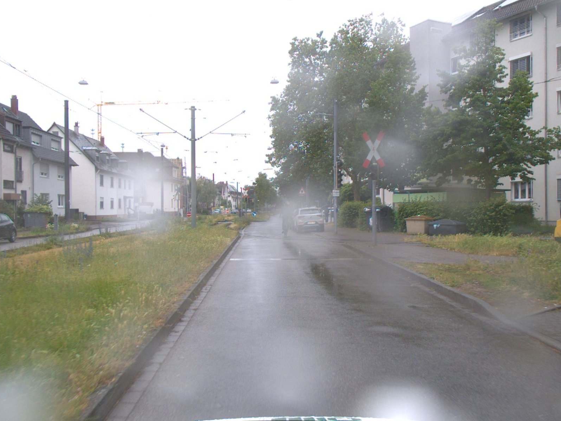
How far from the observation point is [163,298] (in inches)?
319

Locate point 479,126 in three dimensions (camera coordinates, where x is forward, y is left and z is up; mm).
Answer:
(29930, -10594, 4237)

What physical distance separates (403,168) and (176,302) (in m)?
29.6

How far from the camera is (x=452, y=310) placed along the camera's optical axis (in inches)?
339

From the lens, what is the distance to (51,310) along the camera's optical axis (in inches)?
257

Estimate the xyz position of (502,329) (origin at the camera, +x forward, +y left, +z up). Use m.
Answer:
(7.27, -2.87, -1.46)

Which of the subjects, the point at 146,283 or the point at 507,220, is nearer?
the point at 146,283

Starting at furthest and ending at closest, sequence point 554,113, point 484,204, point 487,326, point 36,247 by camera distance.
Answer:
1. point 554,113
2. point 484,204
3. point 36,247
4. point 487,326

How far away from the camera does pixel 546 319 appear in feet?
25.4

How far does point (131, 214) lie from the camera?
7948 centimetres

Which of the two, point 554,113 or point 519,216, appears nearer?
point 519,216

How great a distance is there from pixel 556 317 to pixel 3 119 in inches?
1889

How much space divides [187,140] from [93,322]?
90.0 ft

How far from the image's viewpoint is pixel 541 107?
122 feet

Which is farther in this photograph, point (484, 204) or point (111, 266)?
point (484, 204)

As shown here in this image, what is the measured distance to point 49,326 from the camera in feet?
18.8

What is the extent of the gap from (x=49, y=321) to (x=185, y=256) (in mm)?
7526

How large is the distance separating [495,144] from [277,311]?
25.1 meters

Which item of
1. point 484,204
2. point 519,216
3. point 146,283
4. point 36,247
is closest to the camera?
point 146,283

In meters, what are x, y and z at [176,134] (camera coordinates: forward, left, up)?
(33.18, 6.08, 4.25)

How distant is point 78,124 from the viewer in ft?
262

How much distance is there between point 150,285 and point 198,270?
3776 millimetres

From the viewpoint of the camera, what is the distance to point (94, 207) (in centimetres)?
7034
